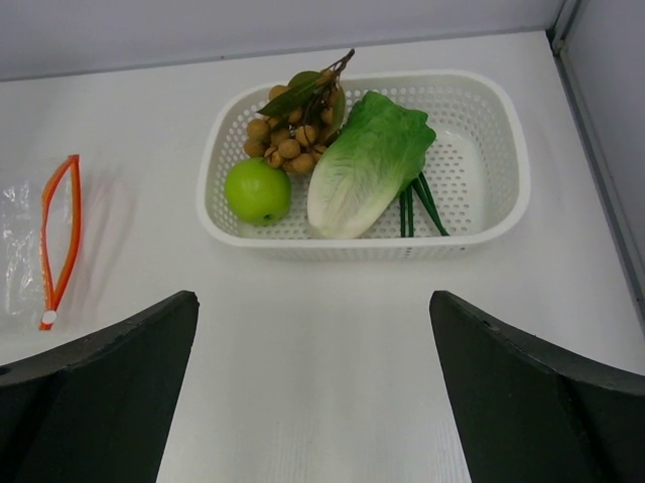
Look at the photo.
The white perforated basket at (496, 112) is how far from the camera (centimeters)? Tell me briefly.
45.5 centimeters from the camera.
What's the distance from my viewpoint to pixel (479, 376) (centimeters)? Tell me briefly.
10.6 centimeters from the camera.
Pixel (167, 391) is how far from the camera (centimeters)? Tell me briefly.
Somewhere near 12.0 centimeters.
